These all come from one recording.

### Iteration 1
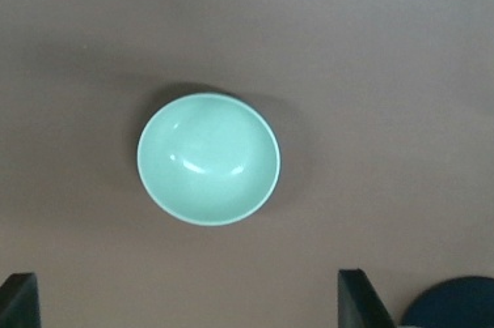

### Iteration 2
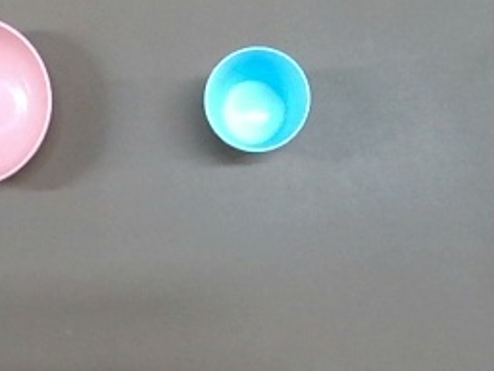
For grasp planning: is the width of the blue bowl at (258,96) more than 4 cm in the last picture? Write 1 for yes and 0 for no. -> 1
